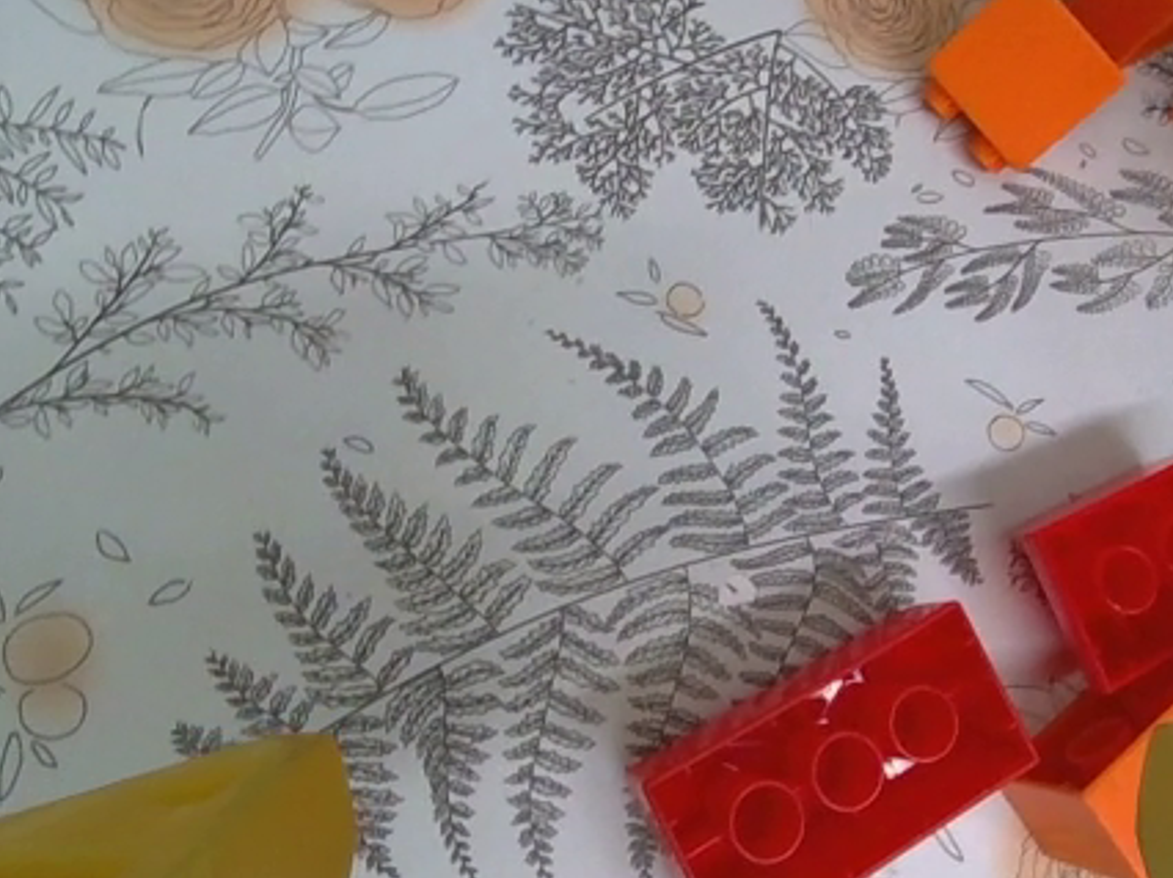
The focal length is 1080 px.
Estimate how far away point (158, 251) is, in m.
0.192
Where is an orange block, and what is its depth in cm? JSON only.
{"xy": [1075, 802], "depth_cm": 18.1}
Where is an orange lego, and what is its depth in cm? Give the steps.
Pixel: (1025, 72)
Opposite edges: (967, 121), (1079, 23)
Apparent span = sqrt((1079 - 967)**2 + (121 - 23)**2) = 149 px
Physical span ~ 2.9 cm
Depth = focal length * physical span / apparent span = 1080 * 2.9 / 149 = 21.0 cm
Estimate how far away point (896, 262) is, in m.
0.230
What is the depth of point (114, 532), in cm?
17.9
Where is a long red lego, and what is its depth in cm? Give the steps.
Pixel: (841, 766)
Opposite edges: (681, 867), (997, 682)
Apparent span = sqrt((997 - 681)**2 + (867 - 682)**2) = 366 px
Physical span ~ 6.2 cm
Depth = focal length * physical span / apparent span = 1080 * 6.2 / 366 = 18.3 cm
